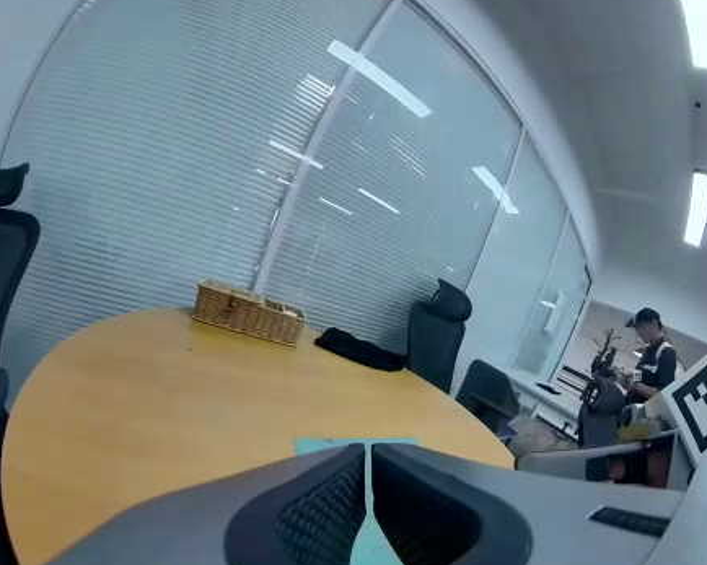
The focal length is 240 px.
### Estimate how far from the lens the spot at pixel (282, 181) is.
About 810mm.

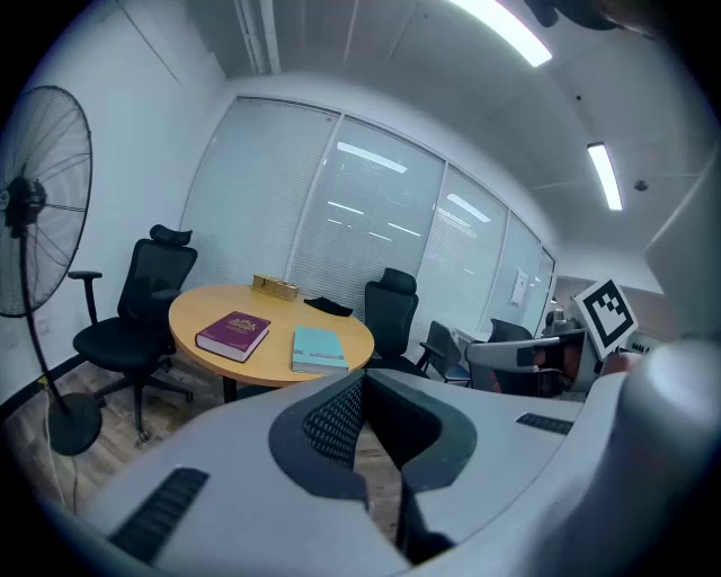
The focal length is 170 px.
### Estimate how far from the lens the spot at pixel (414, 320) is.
About 1536mm.

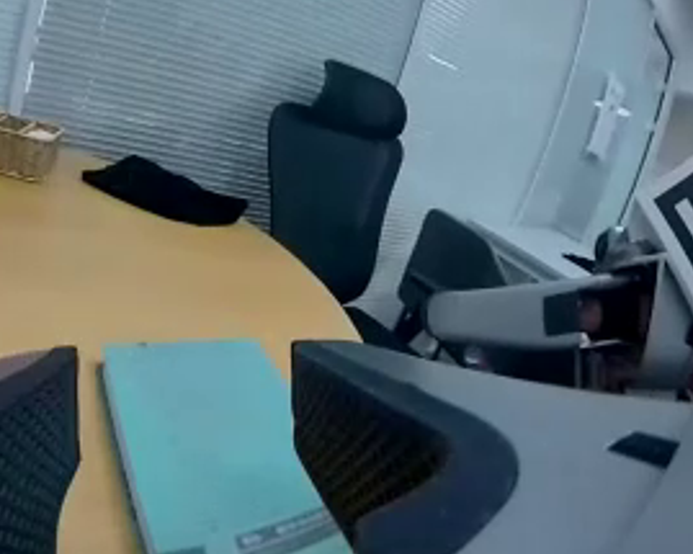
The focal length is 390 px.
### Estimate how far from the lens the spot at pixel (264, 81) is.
About 919mm.

